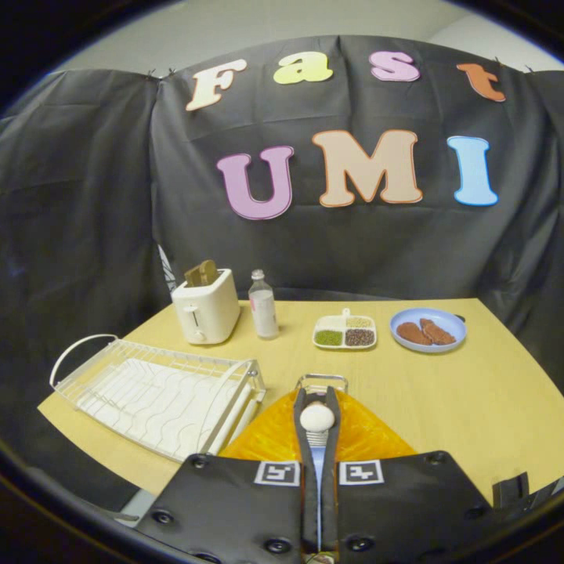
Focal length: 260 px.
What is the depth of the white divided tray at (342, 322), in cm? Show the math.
Real size ~ 15.7 cm
Edge pixels: (314, 328), (375, 328)
Size in the image = 375 - 314 = 61 px
Depth = focal length * real size / size in the image = 260 * 15.7 / 61 = 66.9 cm
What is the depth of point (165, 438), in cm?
31.4
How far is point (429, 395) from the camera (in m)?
0.413
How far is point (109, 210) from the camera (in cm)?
69.9
